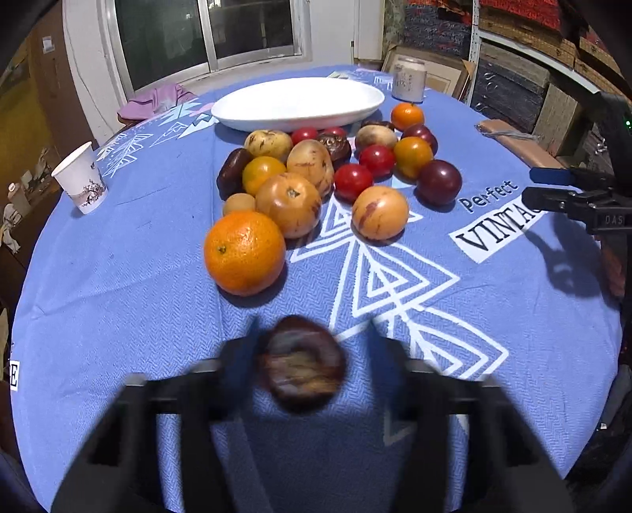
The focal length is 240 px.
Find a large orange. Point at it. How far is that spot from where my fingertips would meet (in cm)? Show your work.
Where the fingertips would meet: pixel (311, 323), depth: about 13.1 cm
Large orange: pixel (244, 246), depth: about 11.6 cm
Ahead = object depth - fingertip depth = 11.6 - 13.1 = -1.5 cm
Right of the fingertips: about -3.3 cm
Down from the fingertips: about -4.1 cm
Distance = sqrt(ahead^2 + right^2 + down^2) = sqrt((-1.5)^2 + (-3.3)^2 + (-4.1)^2) = 5.5 cm
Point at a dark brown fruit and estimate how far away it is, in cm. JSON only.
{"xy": [303, 360], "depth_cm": 9.7}
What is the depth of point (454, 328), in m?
0.12
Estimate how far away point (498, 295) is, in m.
0.12
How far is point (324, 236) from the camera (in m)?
0.17
